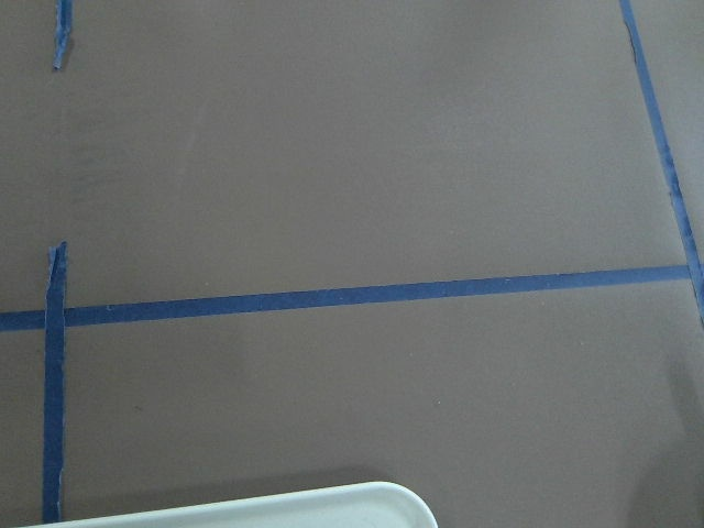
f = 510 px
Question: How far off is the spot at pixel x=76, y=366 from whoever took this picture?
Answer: ~26.7 centimeters

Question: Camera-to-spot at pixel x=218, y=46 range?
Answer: ~32.3 centimeters

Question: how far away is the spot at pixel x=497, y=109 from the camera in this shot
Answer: ~35.1 centimeters

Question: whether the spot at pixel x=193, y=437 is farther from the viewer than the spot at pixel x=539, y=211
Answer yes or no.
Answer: no

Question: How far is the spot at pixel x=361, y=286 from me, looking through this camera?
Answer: ~30.6 centimeters

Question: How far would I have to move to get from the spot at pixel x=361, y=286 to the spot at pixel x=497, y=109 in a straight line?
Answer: ~15.9 centimeters

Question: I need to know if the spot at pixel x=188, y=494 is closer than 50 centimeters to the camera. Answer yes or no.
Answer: yes

